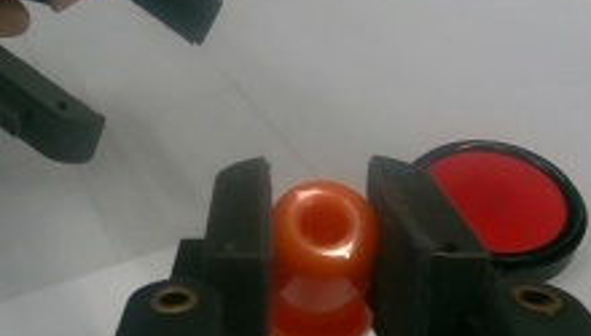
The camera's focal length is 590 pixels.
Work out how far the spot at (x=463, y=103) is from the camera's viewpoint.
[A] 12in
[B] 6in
A
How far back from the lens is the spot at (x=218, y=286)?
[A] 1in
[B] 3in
B
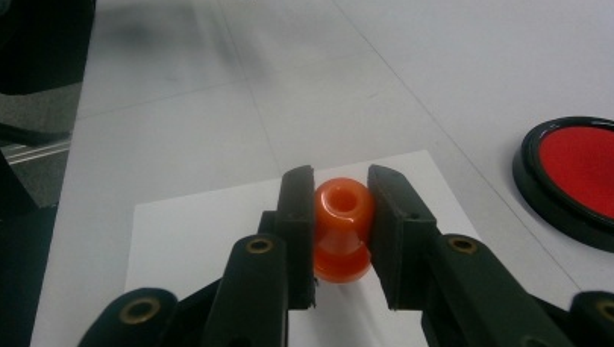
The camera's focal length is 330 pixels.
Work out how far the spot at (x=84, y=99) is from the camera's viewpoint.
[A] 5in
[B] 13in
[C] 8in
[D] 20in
C
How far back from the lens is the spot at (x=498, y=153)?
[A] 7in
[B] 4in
A
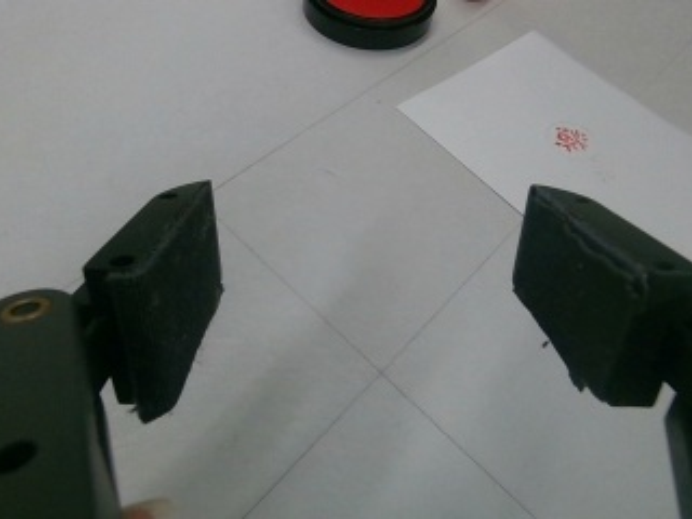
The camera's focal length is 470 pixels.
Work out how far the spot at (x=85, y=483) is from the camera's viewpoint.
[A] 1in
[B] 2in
B
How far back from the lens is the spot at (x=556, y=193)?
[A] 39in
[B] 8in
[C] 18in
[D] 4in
D
